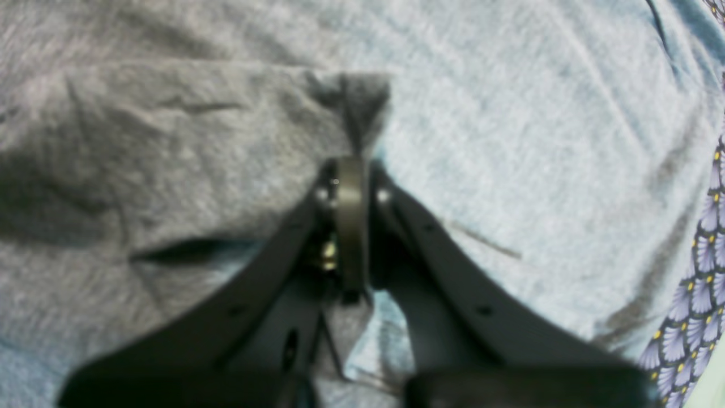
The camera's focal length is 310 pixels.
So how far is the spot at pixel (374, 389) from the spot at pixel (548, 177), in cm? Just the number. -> 12.7
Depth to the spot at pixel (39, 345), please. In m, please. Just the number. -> 0.091
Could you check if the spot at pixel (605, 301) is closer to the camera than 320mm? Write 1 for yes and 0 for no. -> 1
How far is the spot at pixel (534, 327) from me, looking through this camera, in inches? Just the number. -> 2.2
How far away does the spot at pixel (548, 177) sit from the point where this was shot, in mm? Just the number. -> 154
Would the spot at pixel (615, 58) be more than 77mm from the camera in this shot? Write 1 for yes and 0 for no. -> 1
